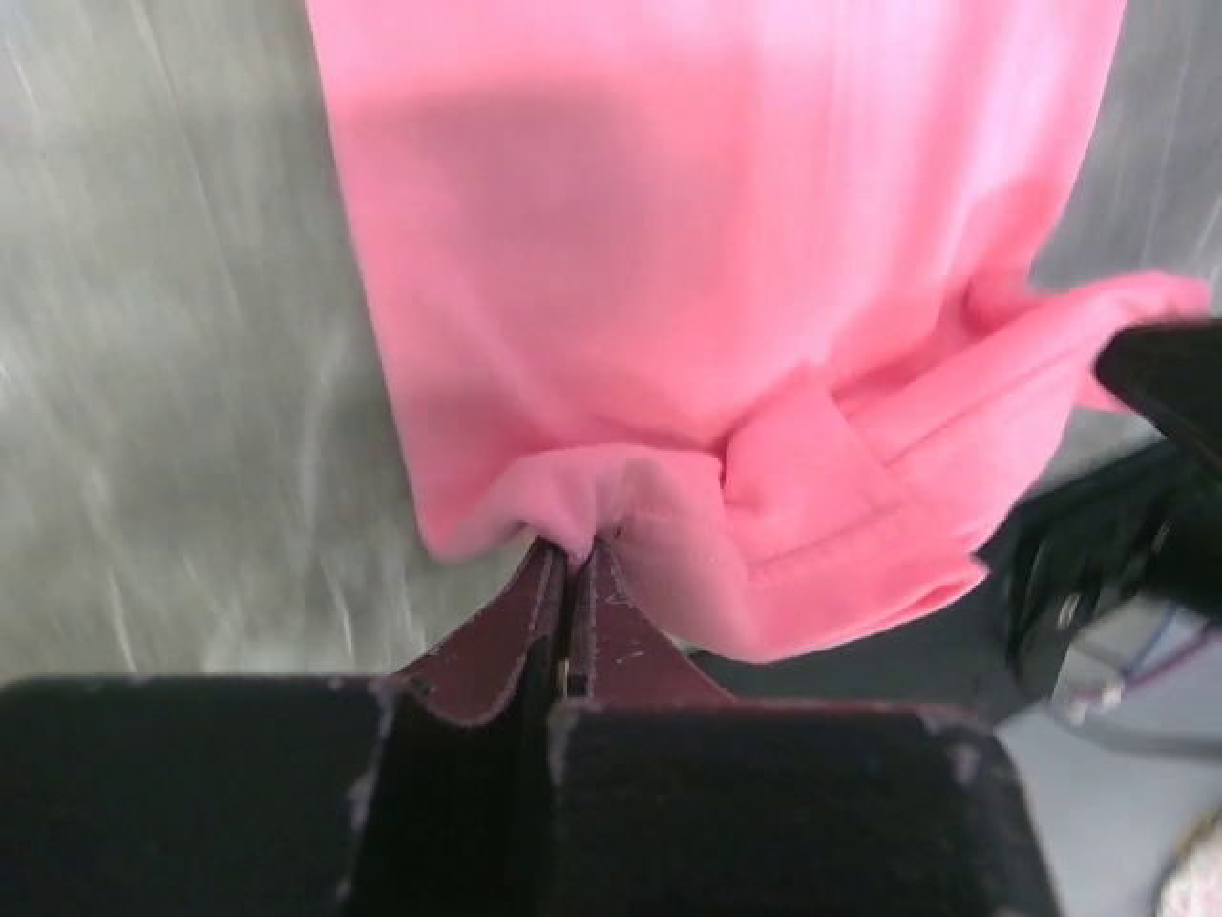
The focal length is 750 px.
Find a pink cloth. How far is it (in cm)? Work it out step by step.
Position in the image: (694, 253)
Opposite edges: (377, 330), (1114, 330)
Apparent size = 1114 - 377 = 737 px
Real size ≈ 16.6 cm
Depth = focal length * real size / apparent size = 750 * 16.6 / 737 = 16.9 cm
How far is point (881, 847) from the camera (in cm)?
3.0
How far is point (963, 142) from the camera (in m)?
0.19
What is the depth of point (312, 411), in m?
0.15
